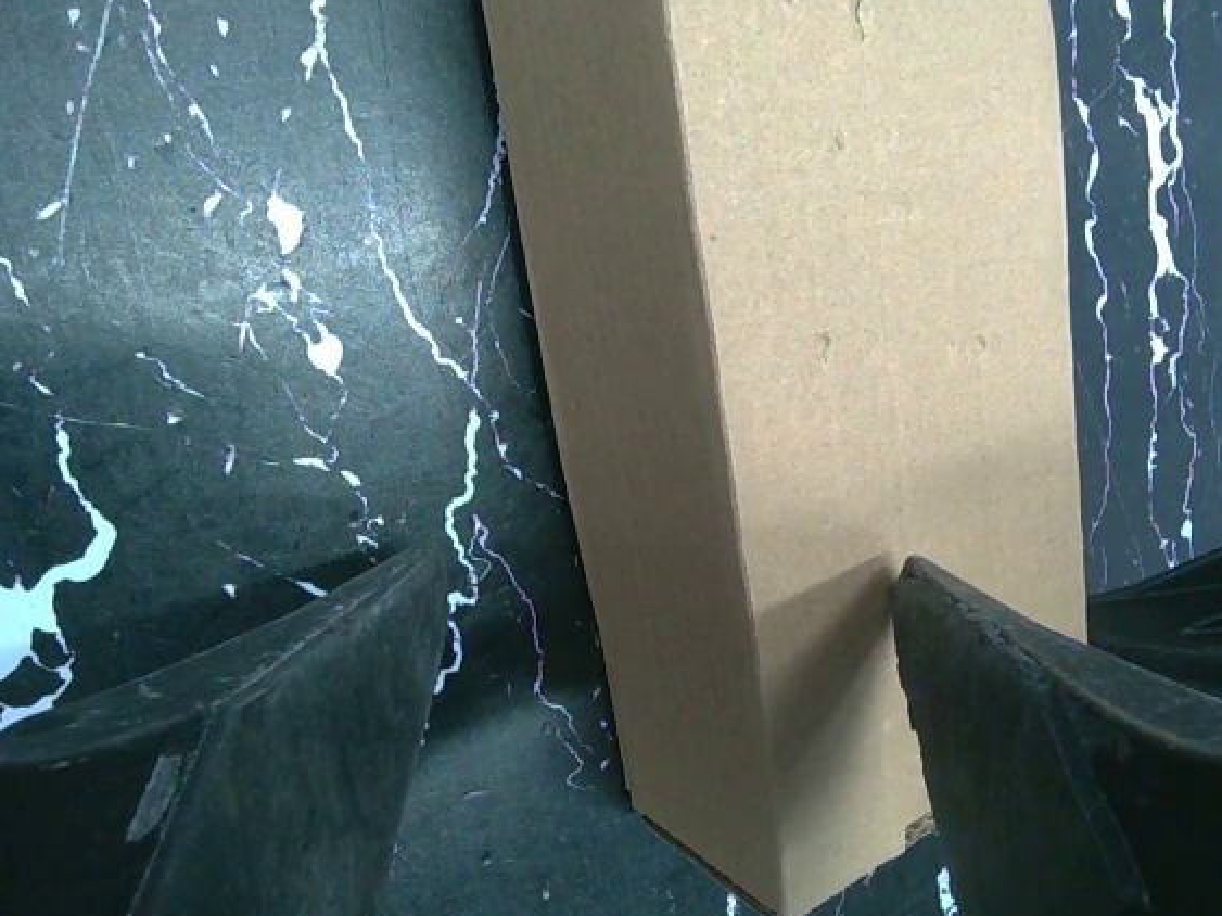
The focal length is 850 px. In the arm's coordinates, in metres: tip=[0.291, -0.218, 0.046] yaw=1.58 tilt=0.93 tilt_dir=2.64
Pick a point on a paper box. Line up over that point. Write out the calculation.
Paper box: pixel (843, 333)
Going straight down, the gripper lands at: (664, 576)
Offset right in the picture ~ 0.019 m
Offset up in the picture ~ 0.042 m
Picture right, in the arm's axes = (cos(yaw), sin(yaw)) = (cos(1.58), sin(1.58)) = (-0.009, 1.000)
Picture up, in the arm's axes = (-sin(yaw), cos(yaw)) = (-1.000, -0.009)
Move = offset right * picture right + offset up * picture up = 0.019 * (-0.009, 1.000) + 0.042 * (-1.000, -0.009) = (-0.042, 0.019) m
Target = tip + move = (0.291, -0.218) + (-0.042, 0.019) = (0.249, -0.199) m
Distance to move = sqrt((-0.042)**2 + 0.019**2) = 0.046 m
Lined up to begin with (within 0.02 m)? 0.046 >= 0.02, so no
